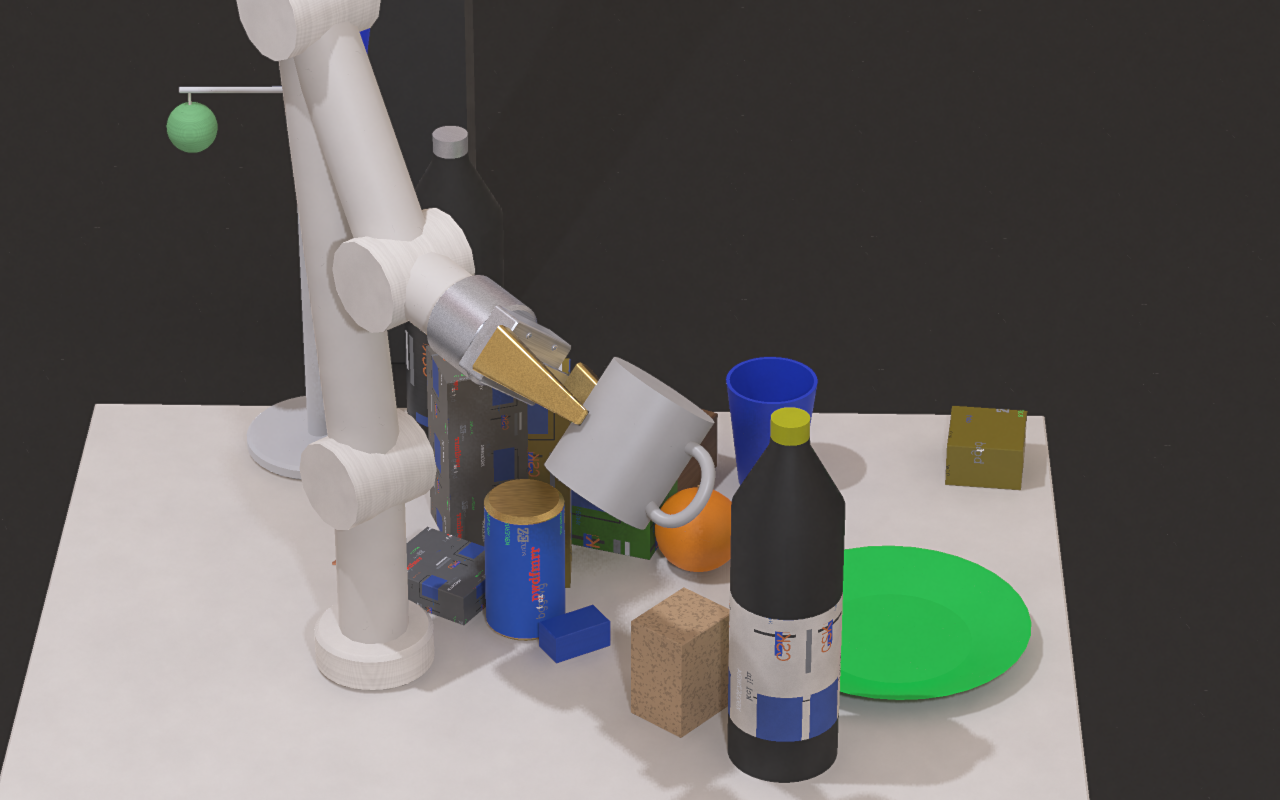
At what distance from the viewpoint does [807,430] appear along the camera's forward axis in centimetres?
316.3

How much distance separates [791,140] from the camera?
222.62 inches

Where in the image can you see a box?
(446, 575)

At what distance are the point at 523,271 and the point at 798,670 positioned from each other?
2.160 meters

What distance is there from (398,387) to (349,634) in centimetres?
171.6

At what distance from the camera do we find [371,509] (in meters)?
3.307

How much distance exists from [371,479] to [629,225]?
85.94 inches

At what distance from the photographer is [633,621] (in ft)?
10.899

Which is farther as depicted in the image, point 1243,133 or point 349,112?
point 1243,133

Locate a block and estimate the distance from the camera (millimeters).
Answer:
(574,634), 3424 millimeters

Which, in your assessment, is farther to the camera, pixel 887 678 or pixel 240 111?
pixel 240 111

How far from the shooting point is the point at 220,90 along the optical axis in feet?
11.550

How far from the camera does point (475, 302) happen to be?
10.245 ft

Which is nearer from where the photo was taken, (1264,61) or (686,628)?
(686,628)

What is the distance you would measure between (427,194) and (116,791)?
0.609 meters

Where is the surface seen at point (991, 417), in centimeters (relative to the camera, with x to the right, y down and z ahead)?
(31.0, 1.5, 368.3)

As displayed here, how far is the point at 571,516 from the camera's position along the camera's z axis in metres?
3.537

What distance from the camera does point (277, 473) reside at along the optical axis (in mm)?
3672

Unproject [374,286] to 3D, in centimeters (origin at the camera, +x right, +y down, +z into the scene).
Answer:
(-20.2, -8.6, 317.2)
